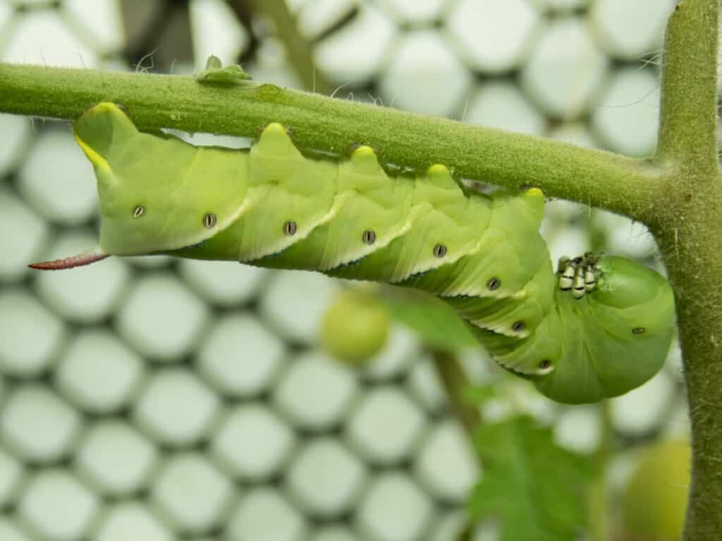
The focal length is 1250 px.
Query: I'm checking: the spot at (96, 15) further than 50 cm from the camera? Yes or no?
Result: no
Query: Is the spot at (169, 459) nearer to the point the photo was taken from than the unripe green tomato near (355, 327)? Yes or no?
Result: no
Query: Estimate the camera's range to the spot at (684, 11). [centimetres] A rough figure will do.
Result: 11 cm
